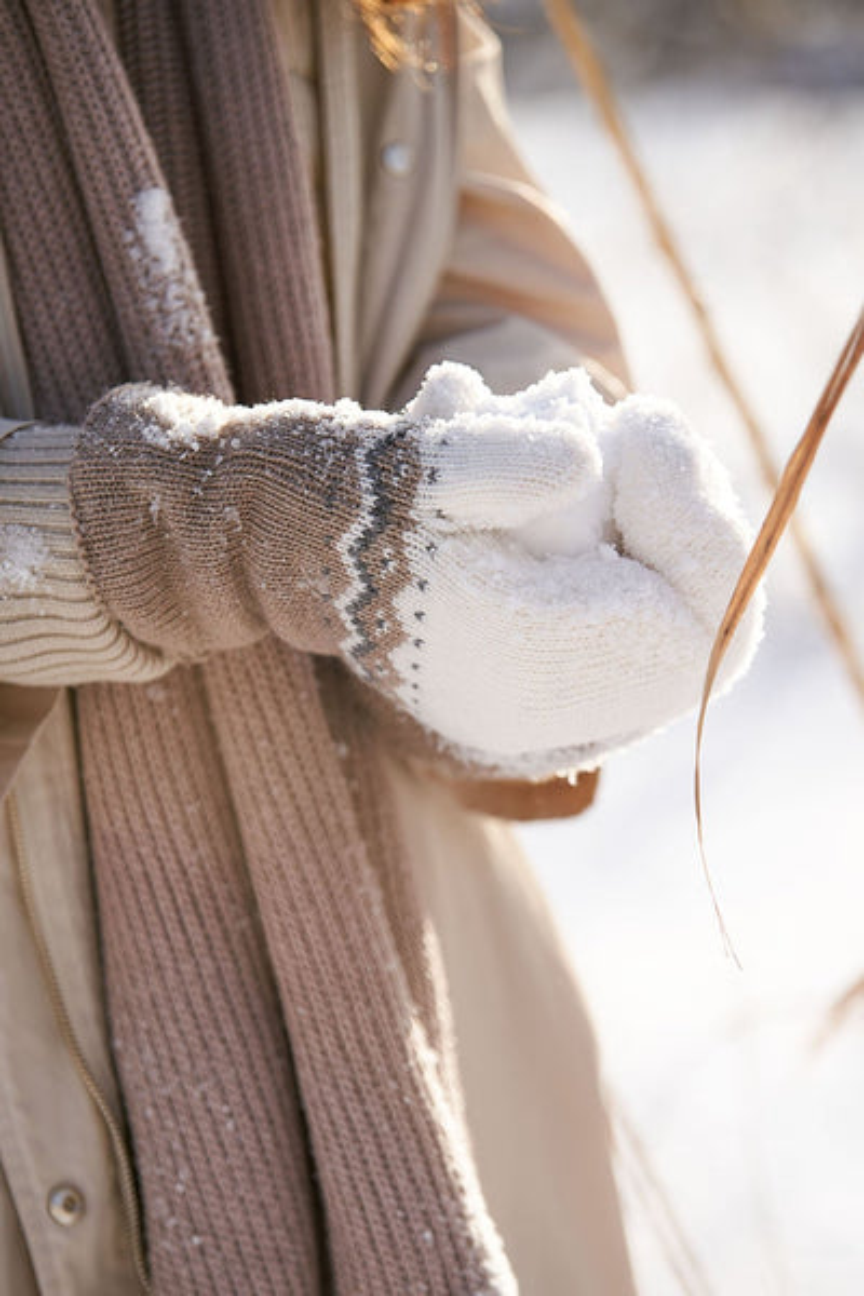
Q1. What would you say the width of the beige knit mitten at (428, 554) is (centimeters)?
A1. 11.5cm.

